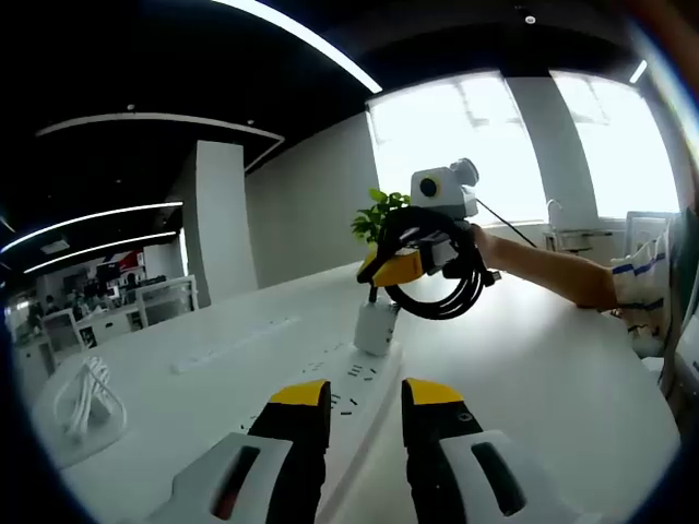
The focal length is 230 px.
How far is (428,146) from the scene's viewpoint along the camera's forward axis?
205.0 cm

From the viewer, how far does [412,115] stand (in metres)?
2.04

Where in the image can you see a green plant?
(383, 212)

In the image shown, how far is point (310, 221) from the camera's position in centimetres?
289.7

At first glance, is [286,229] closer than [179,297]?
No

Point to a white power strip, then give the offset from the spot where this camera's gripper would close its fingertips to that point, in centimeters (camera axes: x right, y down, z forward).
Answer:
(355, 400), offset (-0.1, 4.7, 3.5)

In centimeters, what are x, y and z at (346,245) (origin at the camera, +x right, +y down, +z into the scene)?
(-15.3, -34.0, 271.3)

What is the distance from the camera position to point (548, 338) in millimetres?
205

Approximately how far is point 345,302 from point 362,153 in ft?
7.64

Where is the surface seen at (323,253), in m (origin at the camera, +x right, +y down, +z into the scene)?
(-0.454, -0.253, 2.890)

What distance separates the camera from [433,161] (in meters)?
2.07

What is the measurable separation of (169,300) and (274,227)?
91.61 inches

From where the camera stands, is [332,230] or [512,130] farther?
[332,230]

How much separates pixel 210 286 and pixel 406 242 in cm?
268.6

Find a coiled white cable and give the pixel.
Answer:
(87,400)

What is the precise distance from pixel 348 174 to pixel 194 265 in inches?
86.14

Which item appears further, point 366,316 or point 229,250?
point 229,250

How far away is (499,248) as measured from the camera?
0.854 ft

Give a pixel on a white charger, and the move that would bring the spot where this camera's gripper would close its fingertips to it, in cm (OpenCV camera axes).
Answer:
[375, 324], offset (1.7, -0.4, 8.4)

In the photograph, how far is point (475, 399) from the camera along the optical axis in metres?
0.16

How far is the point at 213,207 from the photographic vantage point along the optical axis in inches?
89.69
